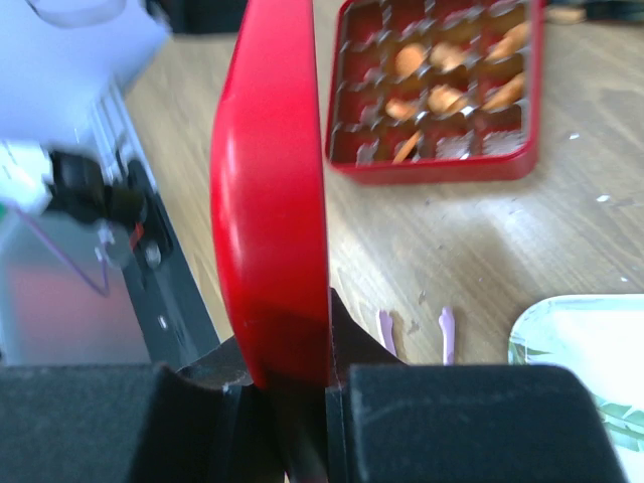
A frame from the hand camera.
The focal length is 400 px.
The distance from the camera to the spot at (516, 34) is 12.9 in.
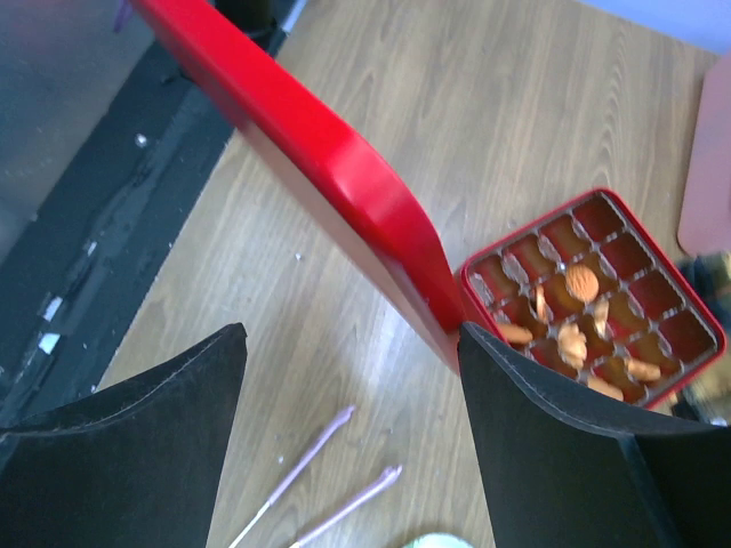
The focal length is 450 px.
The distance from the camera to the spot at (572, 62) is 21.8 in.
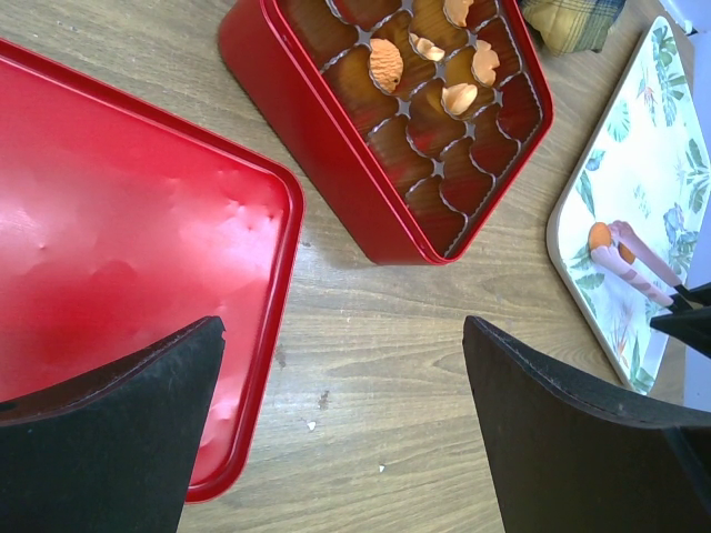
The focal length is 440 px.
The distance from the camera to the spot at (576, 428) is 2.8 in.
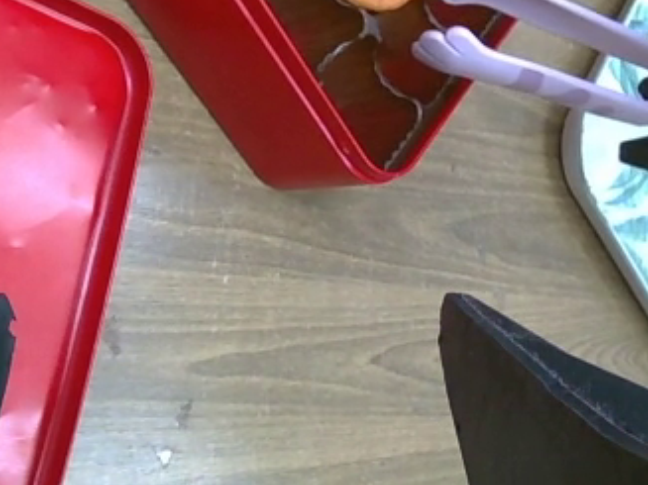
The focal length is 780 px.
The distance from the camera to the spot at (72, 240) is 10.3 in.
